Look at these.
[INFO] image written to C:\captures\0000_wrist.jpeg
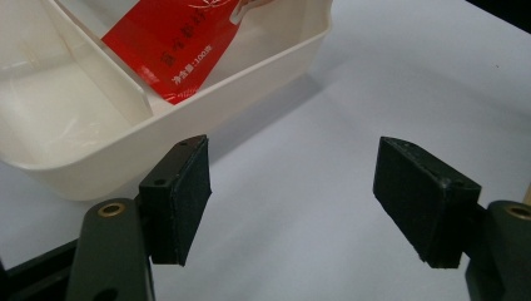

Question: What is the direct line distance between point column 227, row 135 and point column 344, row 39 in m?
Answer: 0.193 metres

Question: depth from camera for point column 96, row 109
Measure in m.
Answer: 0.194 metres

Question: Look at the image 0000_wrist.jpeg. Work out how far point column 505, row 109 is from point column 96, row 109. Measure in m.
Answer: 0.384 metres

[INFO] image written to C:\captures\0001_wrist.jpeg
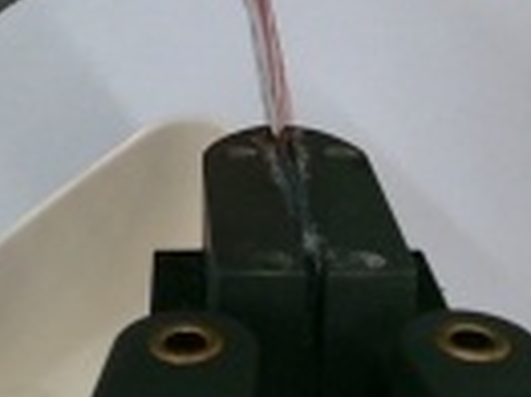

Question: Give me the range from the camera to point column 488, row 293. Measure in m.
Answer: 0.358 metres

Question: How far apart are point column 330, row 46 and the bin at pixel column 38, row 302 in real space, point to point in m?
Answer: 0.192 metres

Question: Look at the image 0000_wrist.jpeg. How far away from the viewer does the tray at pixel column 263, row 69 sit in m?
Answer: 0.176 metres

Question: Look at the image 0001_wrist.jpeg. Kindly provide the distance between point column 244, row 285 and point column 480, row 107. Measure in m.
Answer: 0.337 metres

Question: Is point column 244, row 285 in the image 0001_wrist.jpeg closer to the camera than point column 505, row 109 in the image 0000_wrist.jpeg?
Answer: Yes

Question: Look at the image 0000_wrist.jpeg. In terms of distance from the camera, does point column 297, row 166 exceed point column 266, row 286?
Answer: Yes

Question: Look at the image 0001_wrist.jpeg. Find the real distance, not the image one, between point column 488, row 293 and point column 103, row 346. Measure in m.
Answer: 0.157 metres

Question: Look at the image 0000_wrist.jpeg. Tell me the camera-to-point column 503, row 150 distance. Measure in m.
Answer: 0.247 metres

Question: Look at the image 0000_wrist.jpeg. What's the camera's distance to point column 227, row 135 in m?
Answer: 0.202 metres

